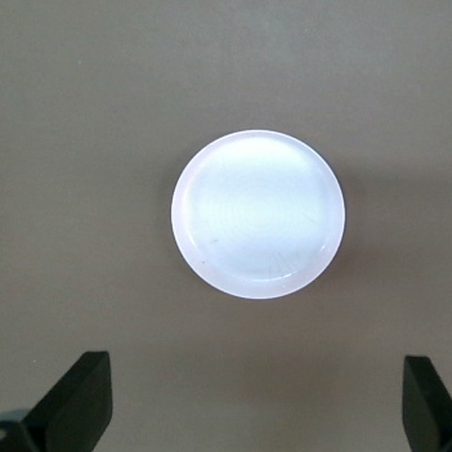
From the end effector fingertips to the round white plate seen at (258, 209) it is 38.1 cm.
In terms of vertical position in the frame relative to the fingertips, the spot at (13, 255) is further up.
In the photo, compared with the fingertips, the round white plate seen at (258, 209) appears higher.
